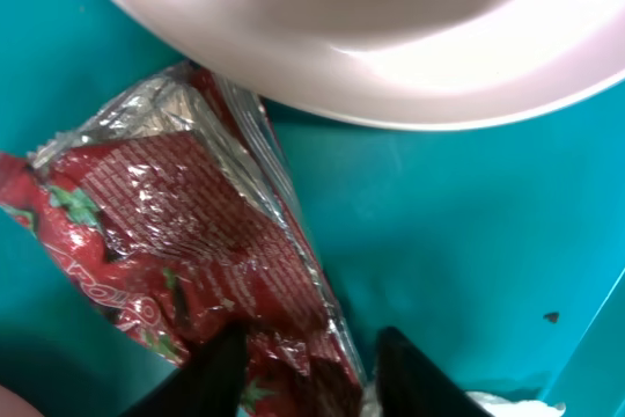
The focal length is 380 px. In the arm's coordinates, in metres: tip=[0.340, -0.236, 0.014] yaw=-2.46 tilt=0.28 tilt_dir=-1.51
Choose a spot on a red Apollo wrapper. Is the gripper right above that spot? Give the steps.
Red Apollo wrapper: at (155, 209)
Going straight down, the gripper lands at: (309, 342)
Error right in the picture ≈ -0.032 m
Error up in the picture ≈ 0.039 m
Picture right, in the arm's axes = (cos(yaw), sin(yaw)) = (cos(-2.46), sin(-2.46)) = (-0.777, -0.630)
Picture up, in the arm's axes = (-sin(yaw), cos(yaw)) = (0.630, -0.777)
Move = error right · picture right + error up · picture up = -0.032 · (-0.777, -0.630) + 0.039 · (0.630, -0.777) = (0.049, -0.010) m
New position = tip + move = (0.340, -0.236) + (0.049, -0.010) = (0.389, -0.246) m
Distance to move = √(0.049² + (-0.010)²) = 0.050 m
Lined up (within 0.02 m)? 0.050 ≥ 0.02, so no
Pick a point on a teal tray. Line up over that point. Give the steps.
Teal tray: at (490, 227)
Going straight down, the gripper lands at: (309, 342)
Error right in the picture ≈ 0.059 m
Error up in the picture ≈ 0.023 m
Picture right, in the arm's axes = (cos(yaw), sin(yaw)) = (cos(-2.46), sin(-2.46)) = (-0.777, -0.630)
Picture up, in the arm's axes = (-sin(yaw), cos(yaw)) = (0.630, -0.777)
Move = error right · picture right + error up · picture up = 0.059 · (-0.777, -0.630) + 0.023 · (0.630, -0.777) = (-0.031, -0.055) m
New position = tip + move = (0.340, -0.236) + (-0.031, -0.055) = (0.309, -0.291) m
Distance to move = √((-0.031)² + (-0.055)²) = 0.063 m
Lined up to begin with (within 0.02 m)? 0.063 ≥ 0.02, so no
